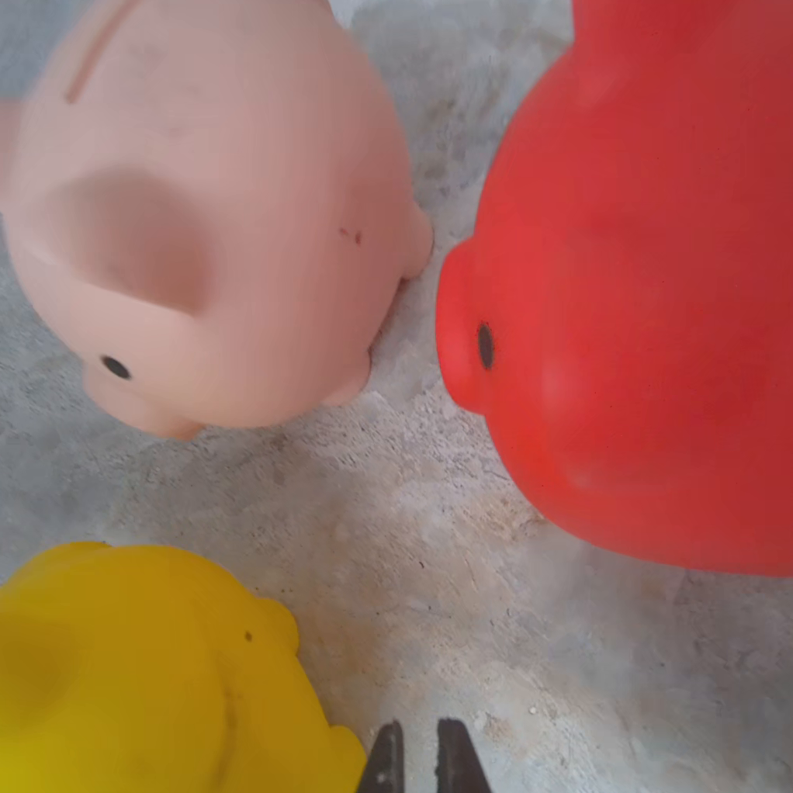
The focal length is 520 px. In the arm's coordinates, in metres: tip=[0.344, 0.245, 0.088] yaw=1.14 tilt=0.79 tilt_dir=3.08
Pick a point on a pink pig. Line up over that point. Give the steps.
Pink pig: at (196, 169)
Going straight down, the gripper lands at: (504, 686)
Gap right in the picture ≈ -0.043 m
Gap up in the picture ≈ 0.108 m
Picture right, in the arm's axes = (cos(yaw), sin(yaw)) = (cos(1.14), sin(1.14)) = (0.418, 0.909)
Picture up, in the arm's axes = (-sin(yaw), cos(yaw)) = (-0.909, 0.418)
Move = gap right · picture right + gap up · picture up = -0.043 · (0.418, 0.909) + 0.108 · (-0.909, 0.418) = (-0.116, 0.006) m
New position = tip + move = (0.344, 0.245) + (-0.116, 0.006) = (0.228, 0.251) m
Length of the move = √((-0.116)² + 0.006²) = 0.116 m
Lined up already (within 0.02 m)? 0.116 ≥ 0.02, so no
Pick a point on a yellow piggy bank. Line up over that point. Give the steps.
Yellow piggy bank: at (98, 735)
Going straight down, the gripper lands at: (504, 686)
Gap right in the picture ≈ -0.064 m
Gap up in the picture ≈ -0.001 m
Picture right, in the arm's axes = (cos(yaw), sin(yaw)) = (cos(1.14), sin(1.14)) = (0.418, 0.909)
Picture up, in the arm's axes = (-sin(yaw), cos(yaw)) = (-0.909, 0.418)
Move = gap right · picture right + gap up · picture up = -0.064 · (0.418, 0.909) + (-0.001) · (-0.909, 0.418) = (-0.026, -0.059) m
New position = tip + move = (0.344, 0.245) + (-0.026, -0.059) = (0.318, 0.186) m
Length of the move = √((-0.026)² + (-0.059)²) = 0.064 m
Lined up already (within 0.02 m)? 0.064 ≥ 0.02, so no
